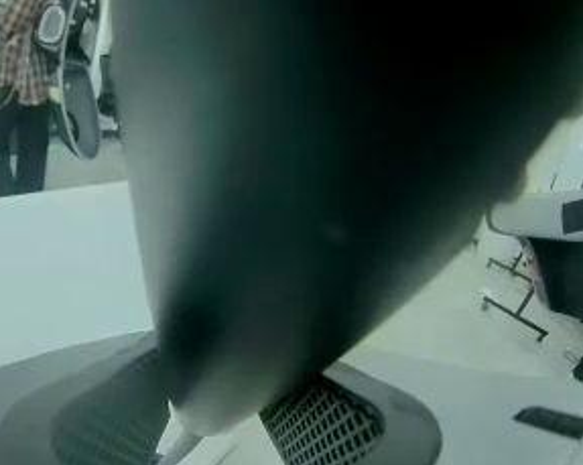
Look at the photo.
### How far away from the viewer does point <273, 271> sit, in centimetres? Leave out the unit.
7.0

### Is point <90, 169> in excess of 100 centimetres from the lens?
yes

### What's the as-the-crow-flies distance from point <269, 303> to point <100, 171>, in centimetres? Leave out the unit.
266.2

